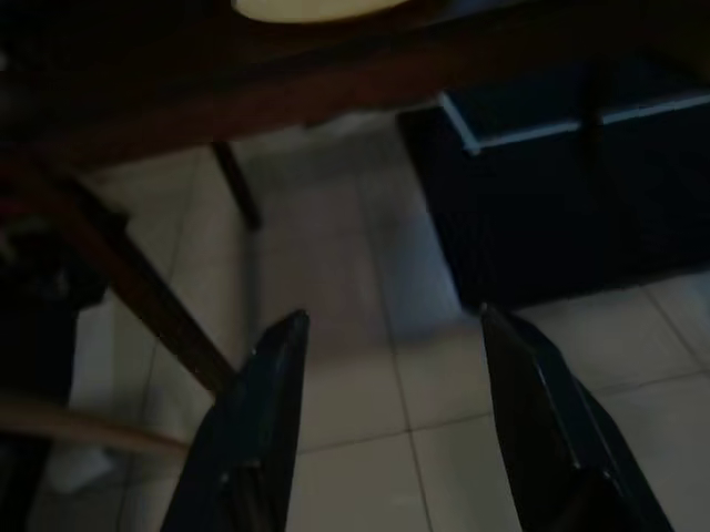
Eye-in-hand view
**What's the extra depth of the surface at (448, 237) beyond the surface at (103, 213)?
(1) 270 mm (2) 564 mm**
(2)

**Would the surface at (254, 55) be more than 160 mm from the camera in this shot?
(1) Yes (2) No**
(1)

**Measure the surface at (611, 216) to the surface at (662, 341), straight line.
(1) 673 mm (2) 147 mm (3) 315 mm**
(3)

